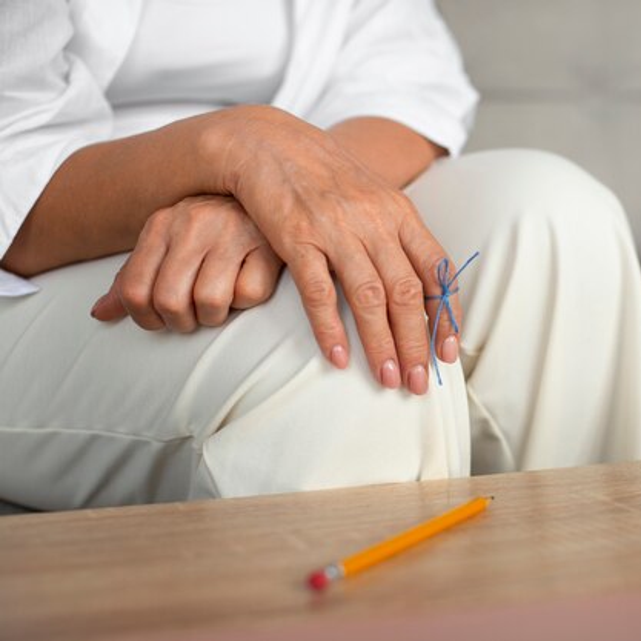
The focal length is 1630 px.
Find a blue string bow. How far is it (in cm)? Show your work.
Position in the image: (445, 305)
Endpoints: (438, 383), (472, 254)
Size in the image = sqrt((472 - 438)^2 + (383 - 254)^2) = 133 px
Actual size ≈ 7.1 cm
Distance = focal length * actual size / size in the image = 1630 * 7.1 / 133 = 87.0 cm
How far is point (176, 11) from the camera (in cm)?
107.3
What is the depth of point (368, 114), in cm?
112.1
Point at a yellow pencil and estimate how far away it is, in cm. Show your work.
Position in the image: (395, 544)
Endpoints: (309, 584), (494, 497)
Size in the image = sqrt((494 - 309)^2 + (584 - 497)^2) = 204 px
Actual size ≈ 8.6 cm
Distance = focal length * actual size / size in the image = 1630 * 8.6 / 204 = 68.7 cm
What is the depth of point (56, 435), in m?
0.914
